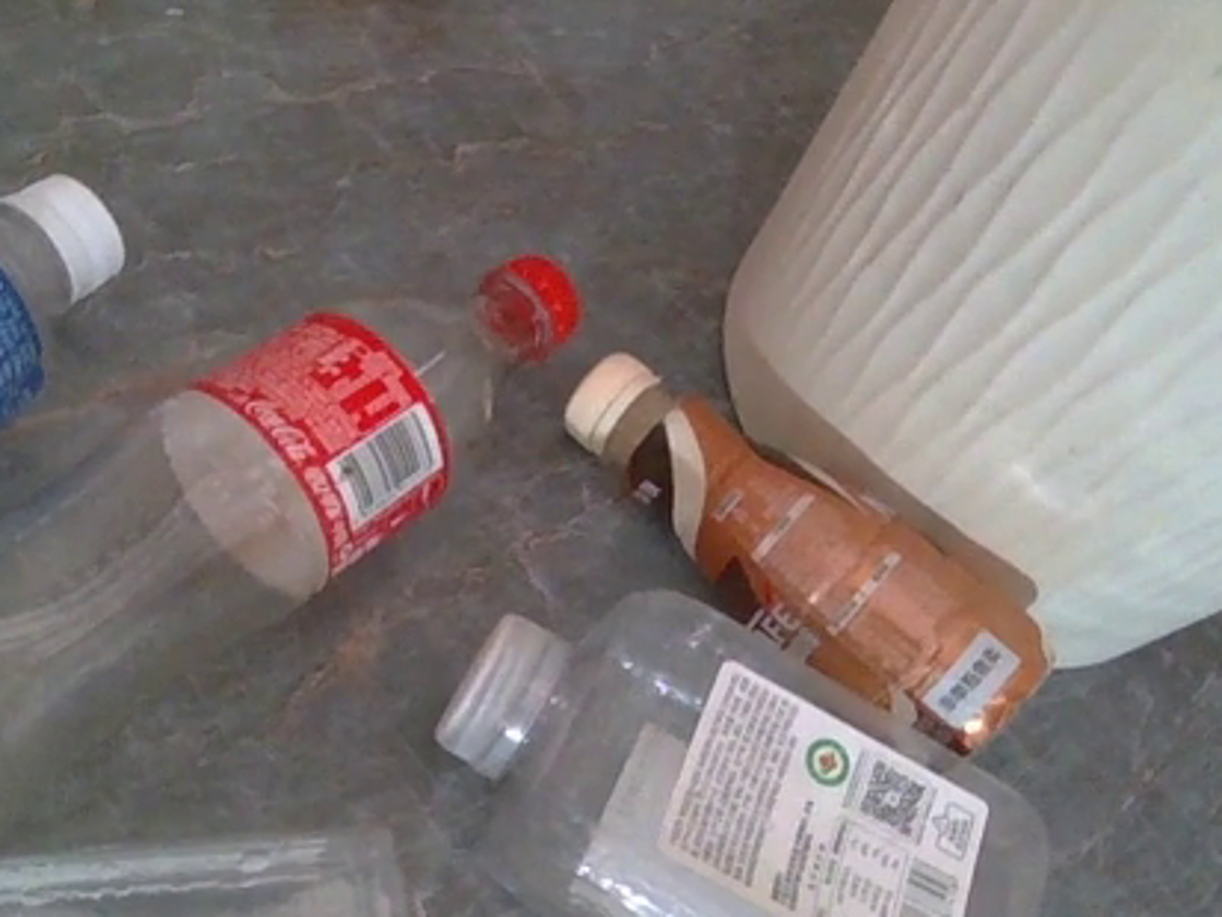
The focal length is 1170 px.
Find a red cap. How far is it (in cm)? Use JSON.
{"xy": [531, 300], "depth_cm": 35.2}
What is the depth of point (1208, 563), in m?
0.333
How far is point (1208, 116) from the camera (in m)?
0.252
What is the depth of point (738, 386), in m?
0.423
